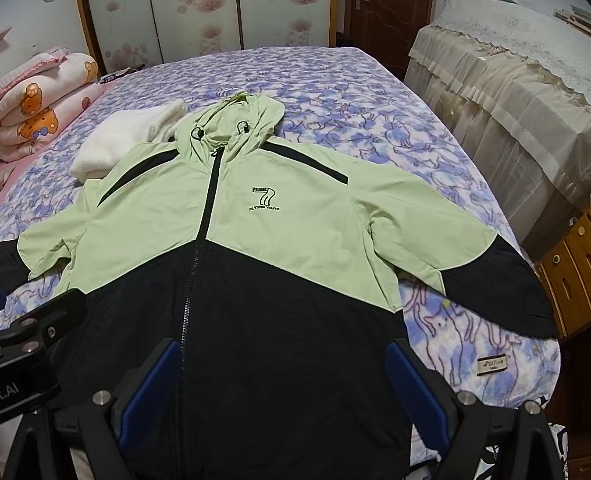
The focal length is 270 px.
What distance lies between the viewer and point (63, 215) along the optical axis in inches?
16.62

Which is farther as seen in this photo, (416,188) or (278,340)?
(416,188)

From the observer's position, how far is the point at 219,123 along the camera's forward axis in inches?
22.75

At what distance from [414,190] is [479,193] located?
0.610 feet

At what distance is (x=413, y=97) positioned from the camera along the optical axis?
73.0 centimetres

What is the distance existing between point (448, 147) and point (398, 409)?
22.96 inches

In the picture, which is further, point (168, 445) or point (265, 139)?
point (265, 139)

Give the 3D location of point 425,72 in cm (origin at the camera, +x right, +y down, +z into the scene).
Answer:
(83.5, -109.3, 133.5)

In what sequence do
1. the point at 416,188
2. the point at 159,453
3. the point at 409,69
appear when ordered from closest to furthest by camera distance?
1. the point at 159,453
2. the point at 416,188
3. the point at 409,69

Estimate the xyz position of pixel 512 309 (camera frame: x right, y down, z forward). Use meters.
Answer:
(0.333, 0.094, 0.300)

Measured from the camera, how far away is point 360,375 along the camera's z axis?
10.61 inches

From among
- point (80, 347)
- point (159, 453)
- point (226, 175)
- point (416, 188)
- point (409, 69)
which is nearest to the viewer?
point (159, 453)

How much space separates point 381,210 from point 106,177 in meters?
0.555

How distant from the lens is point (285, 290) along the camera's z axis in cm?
33.2

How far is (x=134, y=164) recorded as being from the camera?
1.517 feet

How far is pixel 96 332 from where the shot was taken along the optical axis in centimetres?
28.2

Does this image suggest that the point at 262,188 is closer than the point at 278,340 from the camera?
No

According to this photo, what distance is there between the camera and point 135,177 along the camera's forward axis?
457mm

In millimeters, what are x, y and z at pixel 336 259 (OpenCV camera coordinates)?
(55, 26, 360)

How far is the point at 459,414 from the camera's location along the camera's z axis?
61mm

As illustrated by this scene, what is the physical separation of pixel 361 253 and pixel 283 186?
183 millimetres

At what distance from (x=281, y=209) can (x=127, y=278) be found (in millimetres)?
260

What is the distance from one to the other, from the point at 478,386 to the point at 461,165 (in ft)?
1.538
